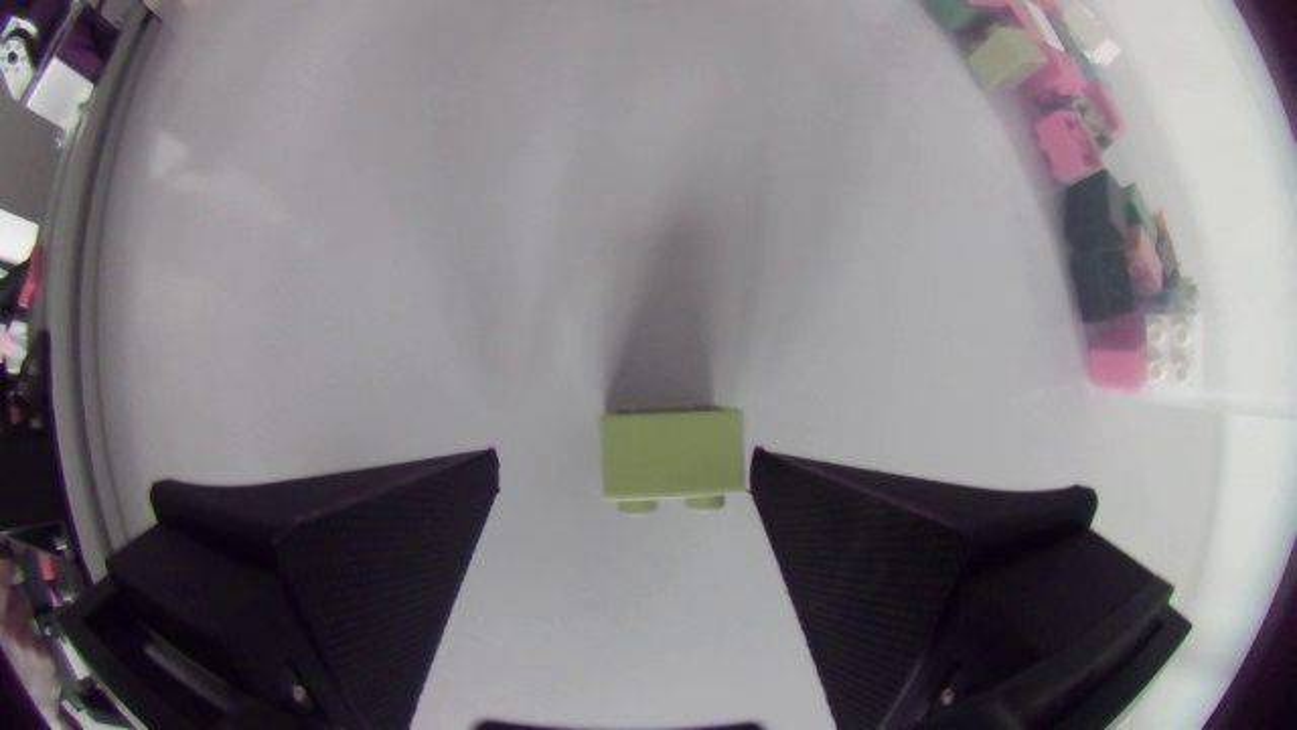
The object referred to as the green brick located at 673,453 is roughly 3.1 cm long.
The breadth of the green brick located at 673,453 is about 1.9 cm.
